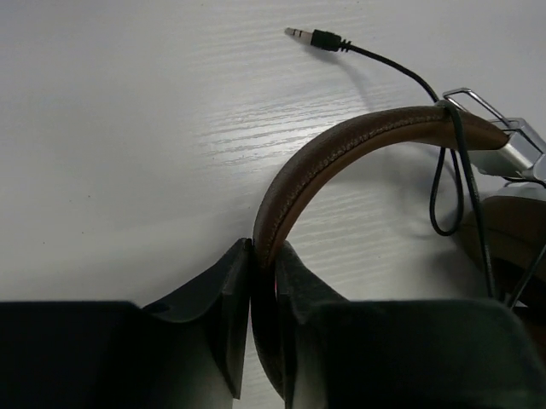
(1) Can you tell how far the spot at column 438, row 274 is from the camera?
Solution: around 18.5 centimeters
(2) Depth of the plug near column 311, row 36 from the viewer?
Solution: around 17.1 centimeters
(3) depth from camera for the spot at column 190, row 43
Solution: around 16.1 centimeters
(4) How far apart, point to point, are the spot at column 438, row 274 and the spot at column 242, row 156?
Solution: around 12.6 centimeters
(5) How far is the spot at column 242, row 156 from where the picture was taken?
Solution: around 16.5 centimeters
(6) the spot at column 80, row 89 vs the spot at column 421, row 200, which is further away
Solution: the spot at column 421, row 200
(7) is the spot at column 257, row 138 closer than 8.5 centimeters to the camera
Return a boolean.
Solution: false
